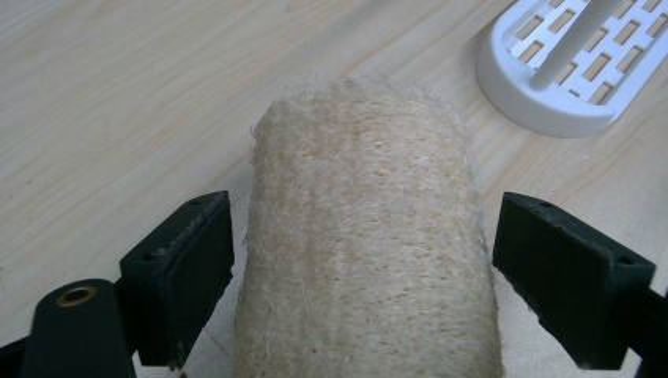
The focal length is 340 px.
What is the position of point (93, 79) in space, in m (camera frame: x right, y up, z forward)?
(-0.110, 0.050, 0.156)

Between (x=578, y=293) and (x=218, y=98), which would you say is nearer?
(x=578, y=293)

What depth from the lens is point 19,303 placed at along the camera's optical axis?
116 millimetres

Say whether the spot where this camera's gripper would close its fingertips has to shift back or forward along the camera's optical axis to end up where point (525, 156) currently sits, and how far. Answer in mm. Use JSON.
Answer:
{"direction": "forward", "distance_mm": 28}

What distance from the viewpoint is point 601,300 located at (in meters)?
0.06

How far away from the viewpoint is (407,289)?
6.2cm

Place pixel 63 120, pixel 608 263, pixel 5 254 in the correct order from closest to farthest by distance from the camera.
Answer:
pixel 608 263 < pixel 5 254 < pixel 63 120

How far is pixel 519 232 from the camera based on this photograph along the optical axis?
0.09 m

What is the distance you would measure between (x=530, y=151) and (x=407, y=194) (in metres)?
0.10

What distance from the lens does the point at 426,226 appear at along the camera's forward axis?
69 millimetres

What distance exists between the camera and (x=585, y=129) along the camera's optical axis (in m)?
0.14

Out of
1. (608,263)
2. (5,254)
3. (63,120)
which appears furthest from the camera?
(63,120)

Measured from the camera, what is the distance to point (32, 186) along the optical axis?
134mm

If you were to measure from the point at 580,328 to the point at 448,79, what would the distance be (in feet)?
0.39

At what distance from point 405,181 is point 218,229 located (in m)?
0.05

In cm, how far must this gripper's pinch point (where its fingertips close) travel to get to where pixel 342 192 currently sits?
4.5

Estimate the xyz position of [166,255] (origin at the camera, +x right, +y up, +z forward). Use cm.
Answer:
(-3.2, -1.3, 6.5)

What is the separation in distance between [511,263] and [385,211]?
4.5cm

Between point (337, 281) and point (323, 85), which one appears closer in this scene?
point (337, 281)

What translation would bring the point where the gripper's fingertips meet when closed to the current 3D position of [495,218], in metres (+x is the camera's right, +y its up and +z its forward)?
(0.052, -0.004, 0.016)

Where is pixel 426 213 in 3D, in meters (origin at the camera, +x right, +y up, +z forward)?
(0.019, -0.005, 0.070)

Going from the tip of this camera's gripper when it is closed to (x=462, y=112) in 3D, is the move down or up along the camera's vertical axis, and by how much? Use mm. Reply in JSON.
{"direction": "up", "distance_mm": 41}

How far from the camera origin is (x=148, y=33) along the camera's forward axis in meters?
0.17

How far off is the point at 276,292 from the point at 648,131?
0.17 m

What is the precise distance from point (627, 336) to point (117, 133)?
0.575 ft

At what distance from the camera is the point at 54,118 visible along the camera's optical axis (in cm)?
14.7

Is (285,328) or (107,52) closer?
(285,328)
